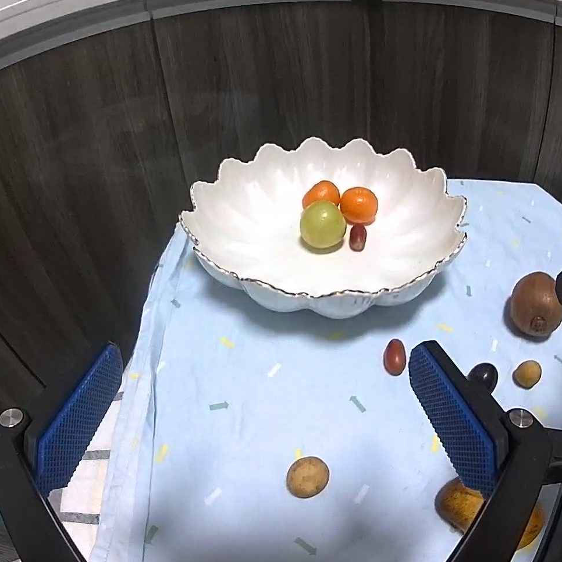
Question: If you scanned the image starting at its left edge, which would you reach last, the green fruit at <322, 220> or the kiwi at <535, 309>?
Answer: the kiwi

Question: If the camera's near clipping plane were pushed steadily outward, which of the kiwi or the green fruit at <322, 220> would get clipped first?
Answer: the kiwi

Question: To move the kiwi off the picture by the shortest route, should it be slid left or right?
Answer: right

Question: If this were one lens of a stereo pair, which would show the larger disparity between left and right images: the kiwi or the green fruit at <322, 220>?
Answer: the kiwi

